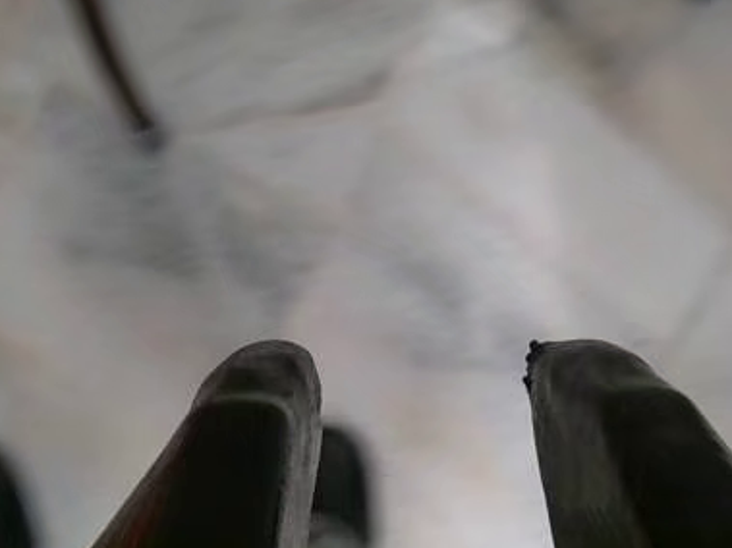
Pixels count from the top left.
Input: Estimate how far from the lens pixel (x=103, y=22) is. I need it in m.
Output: 0.543 meters
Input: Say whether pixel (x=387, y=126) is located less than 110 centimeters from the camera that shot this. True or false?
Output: true
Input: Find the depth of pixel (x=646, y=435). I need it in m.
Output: 0.068 meters
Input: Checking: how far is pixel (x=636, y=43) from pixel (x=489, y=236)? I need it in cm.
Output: 19.7 centimeters
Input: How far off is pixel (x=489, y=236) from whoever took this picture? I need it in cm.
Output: 62.7 centimeters
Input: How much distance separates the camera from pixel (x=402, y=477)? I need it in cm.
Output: 62.0 centimeters
